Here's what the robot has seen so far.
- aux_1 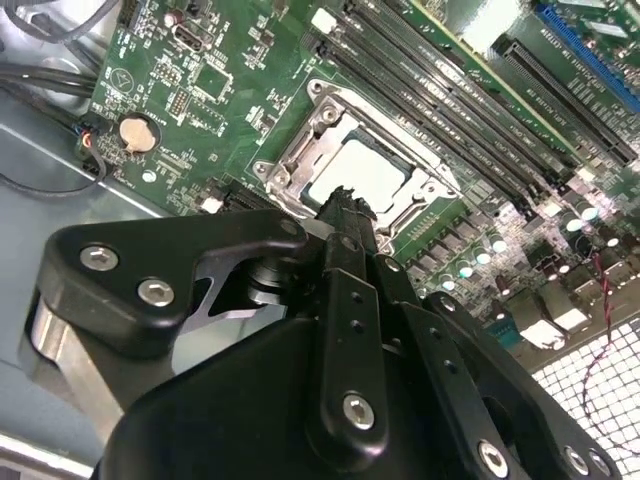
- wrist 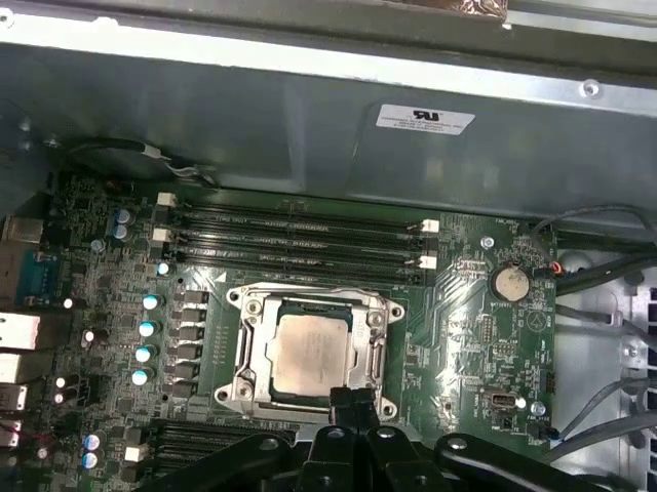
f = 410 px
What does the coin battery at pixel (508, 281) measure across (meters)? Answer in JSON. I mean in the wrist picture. {"answer_m": 0.023}
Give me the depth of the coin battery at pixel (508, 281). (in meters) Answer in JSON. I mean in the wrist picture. {"answer_m": 0.237}
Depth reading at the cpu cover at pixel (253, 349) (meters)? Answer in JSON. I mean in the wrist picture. {"answer_m": 0.227}
